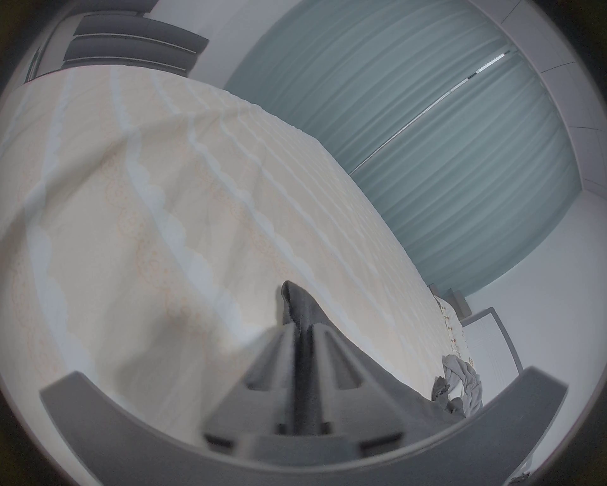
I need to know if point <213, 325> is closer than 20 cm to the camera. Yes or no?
yes
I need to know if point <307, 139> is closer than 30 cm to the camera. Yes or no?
no
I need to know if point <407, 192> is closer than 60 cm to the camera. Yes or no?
no
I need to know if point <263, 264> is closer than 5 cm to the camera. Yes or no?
no
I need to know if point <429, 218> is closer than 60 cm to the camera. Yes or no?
no
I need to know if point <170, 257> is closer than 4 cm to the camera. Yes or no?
no
